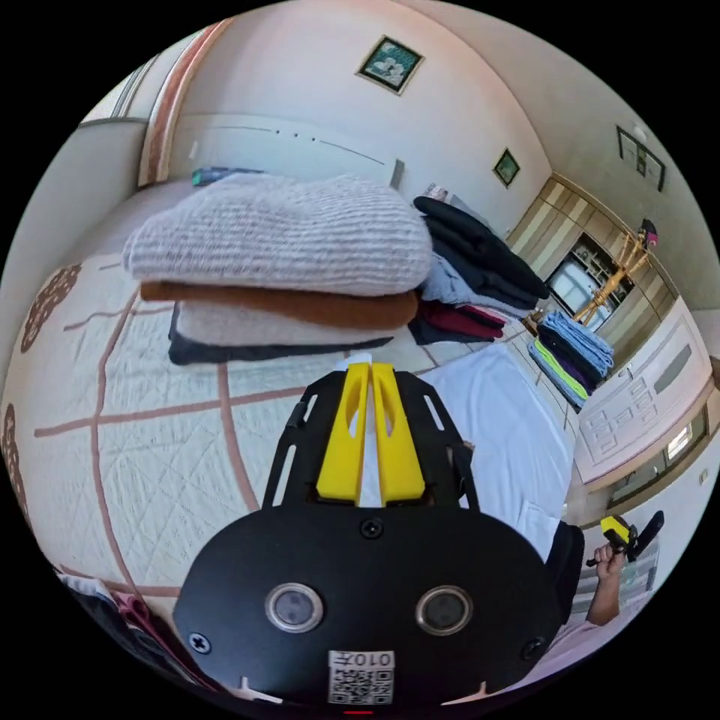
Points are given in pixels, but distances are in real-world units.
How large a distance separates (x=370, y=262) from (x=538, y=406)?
0.709 meters

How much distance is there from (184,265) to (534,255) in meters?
4.549

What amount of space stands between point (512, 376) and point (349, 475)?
28.64 inches

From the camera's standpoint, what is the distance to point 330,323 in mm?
295

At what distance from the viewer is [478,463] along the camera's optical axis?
32.7 centimetres

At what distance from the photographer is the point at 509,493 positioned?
30.4 centimetres

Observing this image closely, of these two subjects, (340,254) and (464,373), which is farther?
(464,373)

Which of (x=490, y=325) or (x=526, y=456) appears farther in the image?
(x=490, y=325)

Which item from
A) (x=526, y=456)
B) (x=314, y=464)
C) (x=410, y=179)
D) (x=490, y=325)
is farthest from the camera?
(x=410, y=179)

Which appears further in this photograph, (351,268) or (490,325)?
(490,325)

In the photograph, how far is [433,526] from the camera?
0.046 meters

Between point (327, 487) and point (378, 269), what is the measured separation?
23.9cm

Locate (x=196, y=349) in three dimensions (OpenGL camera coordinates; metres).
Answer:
(-0.218, 0.024, -0.227)

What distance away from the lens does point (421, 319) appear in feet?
1.604

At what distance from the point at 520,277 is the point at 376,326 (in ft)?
1.197

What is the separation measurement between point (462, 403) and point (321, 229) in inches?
15.97

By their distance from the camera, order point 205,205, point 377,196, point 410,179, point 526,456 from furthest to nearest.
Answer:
1. point 410,179
2. point 526,456
3. point 377,196
4. point 205,205

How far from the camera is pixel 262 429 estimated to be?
24.5cm

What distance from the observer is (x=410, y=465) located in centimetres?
6.9

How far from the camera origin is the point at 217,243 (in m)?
0.136

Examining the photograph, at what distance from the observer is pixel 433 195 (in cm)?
175.5

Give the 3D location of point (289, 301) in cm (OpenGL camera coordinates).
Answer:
(-8.6, 7.8, -23.3)

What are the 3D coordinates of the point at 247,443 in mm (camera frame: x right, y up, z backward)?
(-140, -94, -227)
